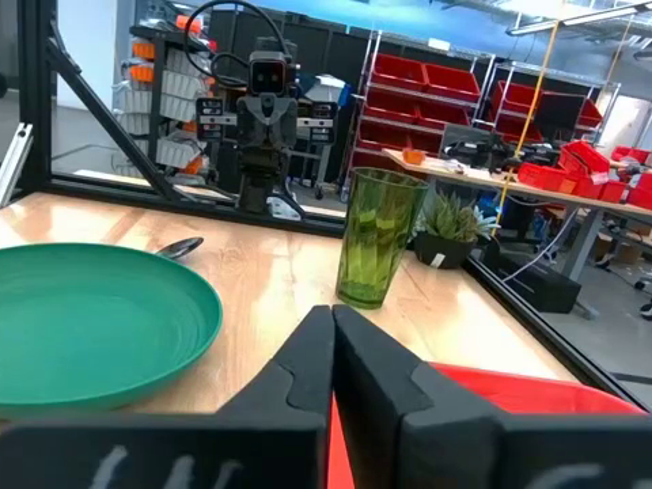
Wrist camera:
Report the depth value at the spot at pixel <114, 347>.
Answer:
approximately 36 cm
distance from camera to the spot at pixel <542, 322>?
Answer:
approximately 58 cm
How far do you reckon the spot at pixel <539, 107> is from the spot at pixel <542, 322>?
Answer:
approximately 381 cm
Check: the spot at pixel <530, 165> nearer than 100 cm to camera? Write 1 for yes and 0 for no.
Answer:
0
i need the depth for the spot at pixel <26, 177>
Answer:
approximately 66 cm
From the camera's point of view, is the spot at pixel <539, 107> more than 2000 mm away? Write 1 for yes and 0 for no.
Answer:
1
